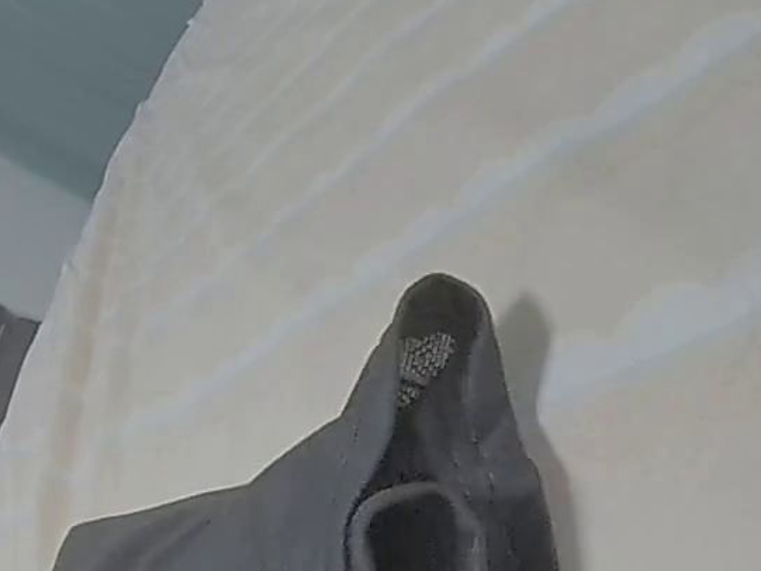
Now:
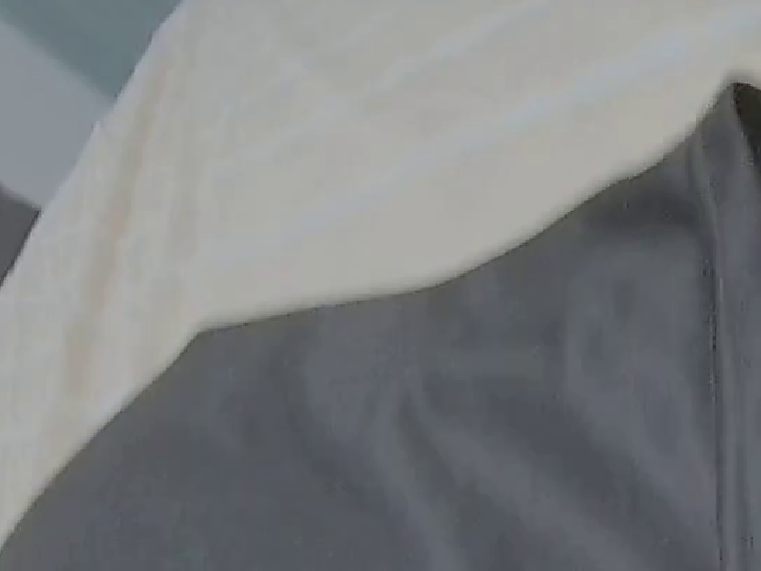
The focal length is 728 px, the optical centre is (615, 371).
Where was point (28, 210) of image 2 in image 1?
[26, 341]
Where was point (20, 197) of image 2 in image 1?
[26, 321]
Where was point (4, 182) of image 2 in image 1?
[11, 307]
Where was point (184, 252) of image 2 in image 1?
[124, 414]
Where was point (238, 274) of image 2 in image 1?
[160, 445]
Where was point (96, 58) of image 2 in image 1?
[79, 173]
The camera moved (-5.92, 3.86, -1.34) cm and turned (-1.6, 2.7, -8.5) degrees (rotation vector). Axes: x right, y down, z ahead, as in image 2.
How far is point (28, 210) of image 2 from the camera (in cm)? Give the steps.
In image 1: (26, 341)
Lens distortion: too large to triangulate
Depth by eye ≈ 171.3 cm
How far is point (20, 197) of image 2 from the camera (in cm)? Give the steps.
In image 1: (26, 321)
Lens distortion: too large to triangulate
Depth by eye ≈ 169.4 cm
